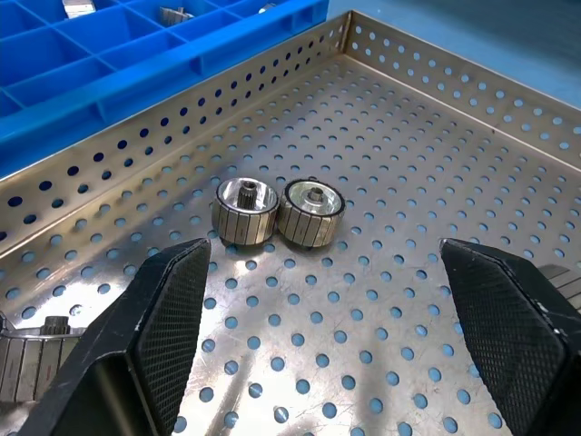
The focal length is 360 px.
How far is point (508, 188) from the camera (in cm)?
24.7
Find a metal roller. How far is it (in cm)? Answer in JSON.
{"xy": [311, 211], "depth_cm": 19.1}
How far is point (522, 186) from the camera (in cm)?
24.9
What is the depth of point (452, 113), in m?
0.292
